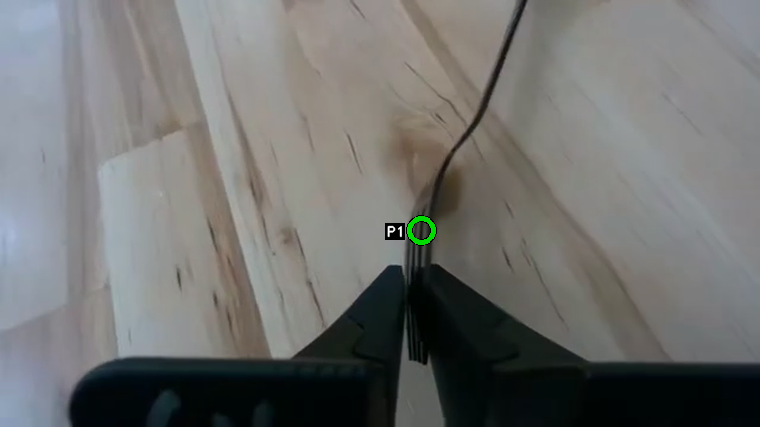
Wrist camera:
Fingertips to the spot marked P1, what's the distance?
0.6 inches.

